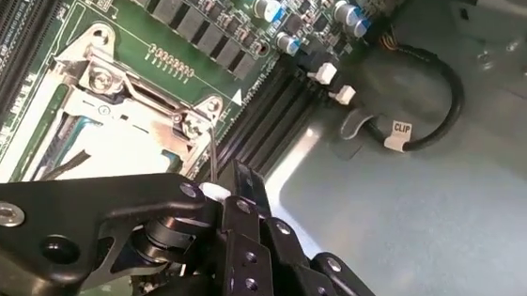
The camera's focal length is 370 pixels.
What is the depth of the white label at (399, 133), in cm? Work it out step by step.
True size ≈ 1.3 cm
Edges: (392, 150), (404, 123)
Size in the image = √((404 - 392)² + (150 - 123)²) = 30 px
Depth = focal length × true size / size in the image = 370 × 1.3 / 30 = 16.0 cm
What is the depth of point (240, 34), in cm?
15.2
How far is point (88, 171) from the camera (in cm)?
15.0
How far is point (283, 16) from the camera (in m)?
0.157
